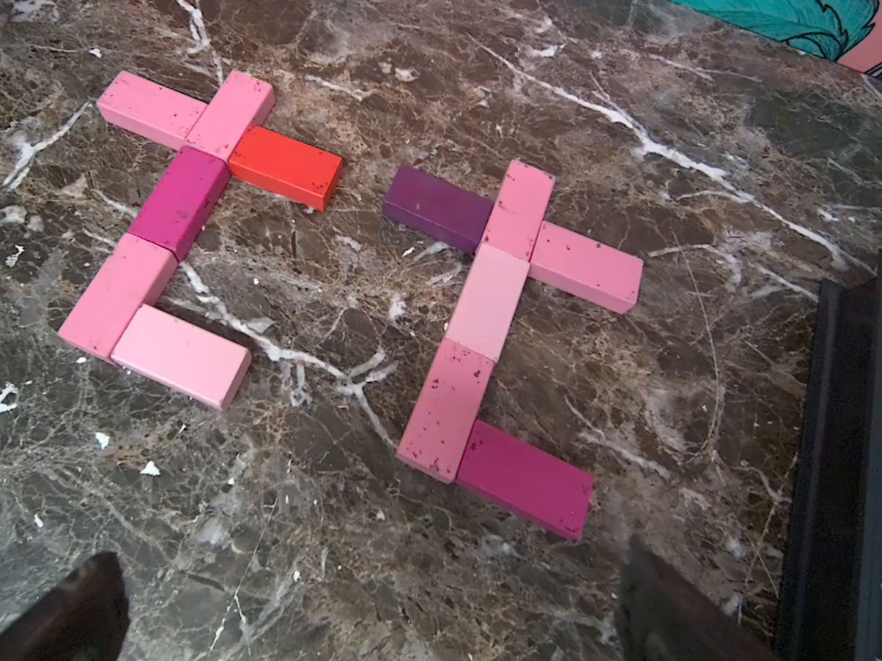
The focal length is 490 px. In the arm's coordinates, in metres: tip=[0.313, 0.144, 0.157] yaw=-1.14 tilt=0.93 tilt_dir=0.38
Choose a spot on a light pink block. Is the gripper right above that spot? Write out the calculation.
Light pink block: pixel (128, 283)
Going straight down, the gripper lands at: (350, 568)
Offset right in the image ~ -0.119 m
Offset up in the image ~ 0.120 m
Image right, in the arm's axes = (cos(yaw), sin(yaw)) = (cos(-1.14), sin(-1.14)) = (0.418, -0.909)
Image up, in the arm's axes = (-sin(yaw), cos(yaw)) = (0.909, 0.418)
Move = offset right * image right + offset up * image up = -0.119 * (0.418, -0.909) + 0.120 * (0.909, 0.418) = (0.059, 0.158) m
New position = tip + move = (0.313, 0.144) + (0.059, 0.158) = (0.372, 0.302) m
Distance to move = sqrt(0.059**2 + 0.158**2) = 0.169 m
Lined up (within 0.02 m)? 0.169 >= 0.02, so no
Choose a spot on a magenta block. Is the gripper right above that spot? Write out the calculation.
Magenta block: pixel (192, 185)
Going straight down, the gripper lands at: (350, 568)
Offset right in the image ~ -0.095 m
Offset up in the image ~ 0.178 m
Image right, in the arm's axes = (cos(yaw), sin(yaw)) = (cos(-1.14), sin(-1.14)) = (0.418, -0.909)
Image up, in the arm's axes = (-sin(yaw), cos(yaw)) = (0.909, 0.418)
Move = offset right * image right + offset up * image up = -0.095 * (0.418, -0.909) + 0.178 * (0.909, 0.418) = (0.122, 0.161) m
New position = tip + move = (0.313, 0.144) + (0.122, 0.161) = (0.435, 0.305) m
Distance to move = sqrt(0.122**2 + 0.161**2) = 0.202 m
Lined up (within 0.02 m)? 0.202 >= 0.02, so no
